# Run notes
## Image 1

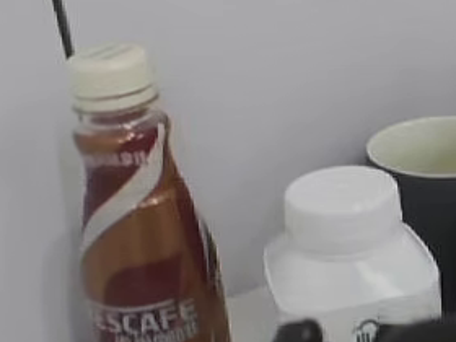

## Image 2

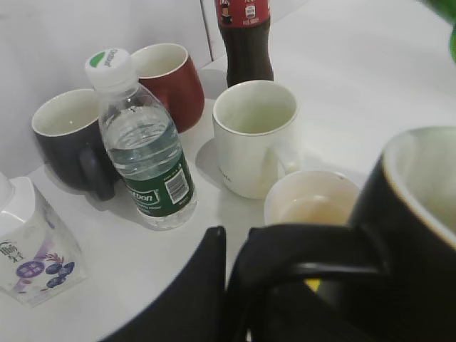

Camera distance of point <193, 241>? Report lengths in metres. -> 0.330 meters.
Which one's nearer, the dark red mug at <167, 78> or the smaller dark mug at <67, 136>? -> The smaller dark mug.
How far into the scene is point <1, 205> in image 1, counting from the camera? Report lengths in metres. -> 0.382 meters.
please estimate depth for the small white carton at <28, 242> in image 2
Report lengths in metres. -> 0.263 meters.
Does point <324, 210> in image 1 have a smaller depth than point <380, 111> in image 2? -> Yes.
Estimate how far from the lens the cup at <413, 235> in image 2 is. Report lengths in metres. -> 0.074 meters.
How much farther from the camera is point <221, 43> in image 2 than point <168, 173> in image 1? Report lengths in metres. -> 0.240 meters.
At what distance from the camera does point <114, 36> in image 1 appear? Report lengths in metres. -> 0.375 meters.
